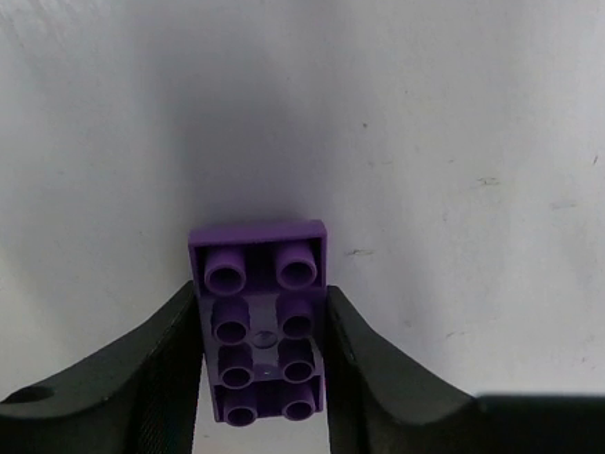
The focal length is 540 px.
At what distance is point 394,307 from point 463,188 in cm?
4.2

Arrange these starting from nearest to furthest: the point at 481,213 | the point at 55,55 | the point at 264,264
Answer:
1. the point at 55,55
2. the point at 264,264
3. the point at 481,213

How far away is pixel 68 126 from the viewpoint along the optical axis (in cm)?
11.8

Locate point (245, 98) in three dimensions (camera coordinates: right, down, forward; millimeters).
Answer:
(-13, -29, 121)

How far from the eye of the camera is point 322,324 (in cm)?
13.8

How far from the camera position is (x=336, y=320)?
4.49 inches

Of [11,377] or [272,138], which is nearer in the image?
[272,138]

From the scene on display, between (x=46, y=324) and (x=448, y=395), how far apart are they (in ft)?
0.374

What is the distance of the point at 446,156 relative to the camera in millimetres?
139

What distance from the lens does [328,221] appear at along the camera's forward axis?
14.3 centimetres

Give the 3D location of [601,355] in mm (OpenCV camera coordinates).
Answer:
(106, 46, 193)

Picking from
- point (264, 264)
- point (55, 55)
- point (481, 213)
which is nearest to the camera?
point (55, 55)

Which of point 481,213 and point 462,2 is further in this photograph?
point 481,213

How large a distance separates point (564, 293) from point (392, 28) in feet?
0.345

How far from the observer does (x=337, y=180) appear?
13.7cm

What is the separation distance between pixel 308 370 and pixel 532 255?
76 mm

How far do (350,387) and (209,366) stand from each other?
0.062m

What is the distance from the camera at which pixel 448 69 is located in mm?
126

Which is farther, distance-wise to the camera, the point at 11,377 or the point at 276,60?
the point at 11,377

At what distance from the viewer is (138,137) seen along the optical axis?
122mm

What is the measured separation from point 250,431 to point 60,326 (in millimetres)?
74

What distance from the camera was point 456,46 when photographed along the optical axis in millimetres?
123

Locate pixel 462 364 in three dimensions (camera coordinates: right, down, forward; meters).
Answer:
(0.054, 0.046, 0.183)
